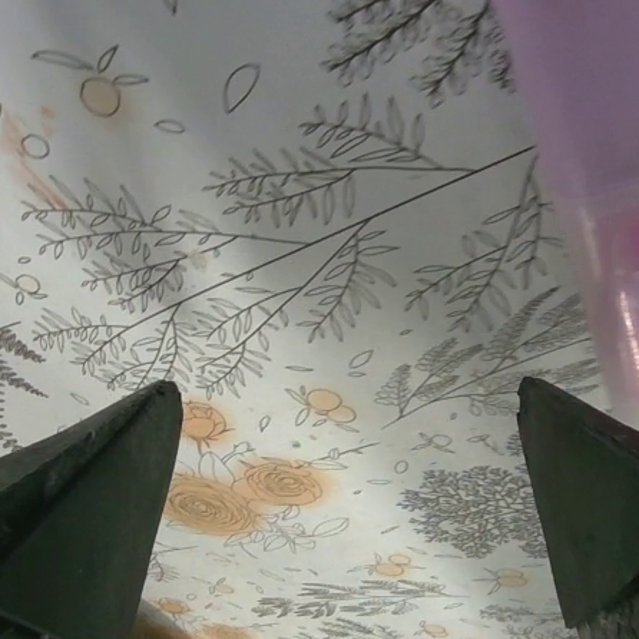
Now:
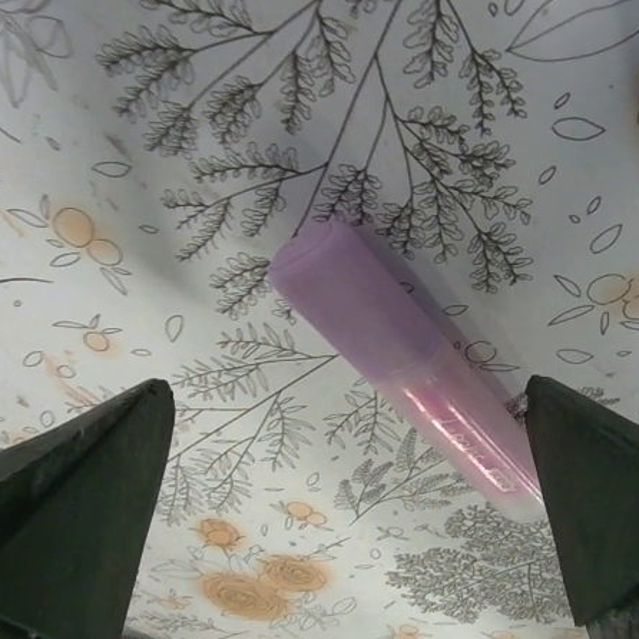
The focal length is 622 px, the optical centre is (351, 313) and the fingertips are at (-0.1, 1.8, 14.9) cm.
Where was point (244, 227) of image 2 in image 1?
out of view
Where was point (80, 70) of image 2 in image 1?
out of view
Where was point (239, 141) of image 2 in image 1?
out of view
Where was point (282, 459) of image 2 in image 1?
[329, 326]
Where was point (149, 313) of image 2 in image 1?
[206, 54]
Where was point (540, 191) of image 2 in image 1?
out of view
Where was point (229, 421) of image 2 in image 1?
[273, 260]
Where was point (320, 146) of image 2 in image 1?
out of view
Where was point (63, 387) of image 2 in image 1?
[24, 174]
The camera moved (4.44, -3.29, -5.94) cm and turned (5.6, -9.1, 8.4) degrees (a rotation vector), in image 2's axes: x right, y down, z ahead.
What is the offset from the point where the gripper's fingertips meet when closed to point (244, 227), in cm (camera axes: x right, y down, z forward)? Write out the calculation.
Same point in image 1: out of view, so can't triangulate
Depth ≈ 15.4 cm
Right of the camera = (x - centre x) · depth / focal length = (244 - 351) · 15.4 / 622 = -2.6 cm
Down from the camera = (y - centre y) · depth / focal length = (227 - 313) · 15.4 / 622 = -2.1 cm
From the fingertips = (right, down, depth) - fingertips = (-2.6, -2.1, 15.4) - (-0.1, 1.8, 14.9) = (-2.5, -3.9, 0.5) cm
Between the fingers? no
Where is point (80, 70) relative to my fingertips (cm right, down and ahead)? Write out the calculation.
Same point in image 1: out of view, so can't triangulate
Depth ≈ 13.5 cm
Right of the camera = (x - centre x) · depth / focal length = (80 - 351) · 13.5 / 622 = -5.9 cm
Down from the camera = (y - centre y) · depth / focal length = (70 - 313) · 13.5 / 622 = -5.3 cm
From the fingertips = (right, down, depth) - fingertips = (-5.9, -5.3, 13.5) - (-0.1, 1.8, 14.9) = (-5.8, -7.1, -1.4) cm
Between the fingers? no
